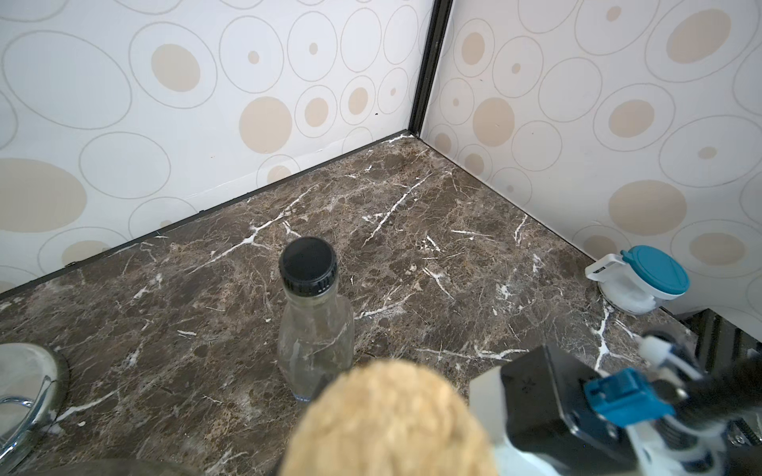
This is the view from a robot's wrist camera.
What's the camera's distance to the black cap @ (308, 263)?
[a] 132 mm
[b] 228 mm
[a]
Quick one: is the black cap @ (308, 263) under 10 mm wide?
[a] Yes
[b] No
[b]
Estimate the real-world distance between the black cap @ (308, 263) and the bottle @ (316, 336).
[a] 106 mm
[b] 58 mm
[b]
